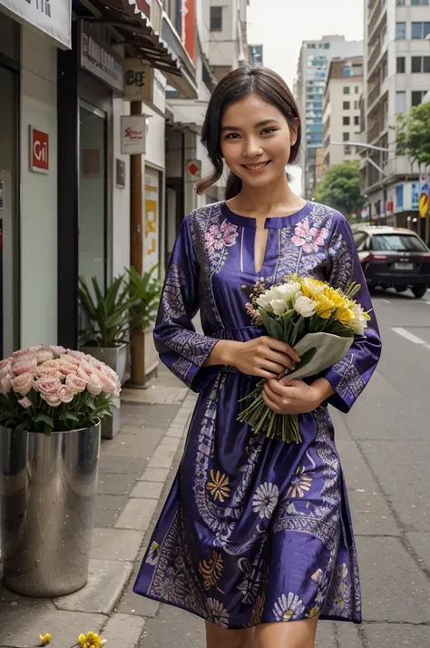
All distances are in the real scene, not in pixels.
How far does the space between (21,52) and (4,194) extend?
104 centimetres

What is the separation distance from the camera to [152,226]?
1223 cm

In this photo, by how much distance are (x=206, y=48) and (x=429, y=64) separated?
4290 centimetres

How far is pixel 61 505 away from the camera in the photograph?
154 inches

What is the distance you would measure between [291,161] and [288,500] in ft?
3.30

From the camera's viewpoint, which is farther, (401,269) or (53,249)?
(401,269)

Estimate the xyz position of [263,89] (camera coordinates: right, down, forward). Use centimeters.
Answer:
(13, -62, 237)

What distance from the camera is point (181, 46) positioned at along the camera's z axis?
1116 centimetres

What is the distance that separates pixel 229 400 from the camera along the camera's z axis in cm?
233

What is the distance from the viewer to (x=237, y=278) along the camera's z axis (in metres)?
2.35

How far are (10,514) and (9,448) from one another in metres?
0.29

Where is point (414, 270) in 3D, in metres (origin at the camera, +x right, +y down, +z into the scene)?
(5.05, -1.34, 22.64)

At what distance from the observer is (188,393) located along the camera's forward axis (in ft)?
31.4

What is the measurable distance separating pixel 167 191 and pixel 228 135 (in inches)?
768

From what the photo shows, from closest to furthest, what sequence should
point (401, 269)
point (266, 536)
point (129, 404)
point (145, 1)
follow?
point (266, 536)
point (145, 1)
point (129, 404)
point (401, 269)

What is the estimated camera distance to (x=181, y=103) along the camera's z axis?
696 inches

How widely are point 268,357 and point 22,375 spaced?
193 cm

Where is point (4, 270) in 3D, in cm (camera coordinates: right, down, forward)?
(-145, -37, 616)

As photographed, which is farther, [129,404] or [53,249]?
[129,404]

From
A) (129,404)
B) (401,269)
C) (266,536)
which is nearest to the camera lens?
(266,536)

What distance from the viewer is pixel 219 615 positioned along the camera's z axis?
7.47 ft

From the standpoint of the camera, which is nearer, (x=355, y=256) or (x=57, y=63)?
(x=355, y=256)

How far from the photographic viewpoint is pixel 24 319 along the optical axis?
6.57 metres
